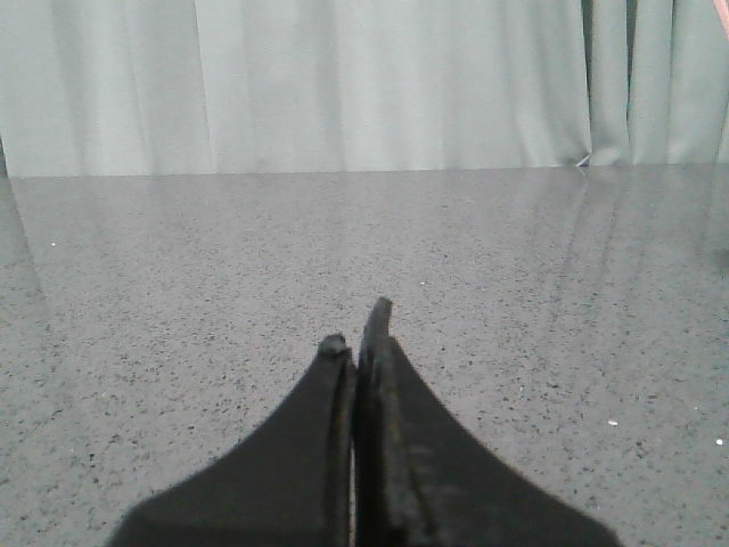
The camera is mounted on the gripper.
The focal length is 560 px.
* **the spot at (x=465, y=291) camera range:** 405 mm.
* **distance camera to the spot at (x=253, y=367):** 315 mm.
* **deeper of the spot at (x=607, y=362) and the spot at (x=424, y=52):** The spot at (x=424, y=52).
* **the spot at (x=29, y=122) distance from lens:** 766 mm.
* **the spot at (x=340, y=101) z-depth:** 758 mm.
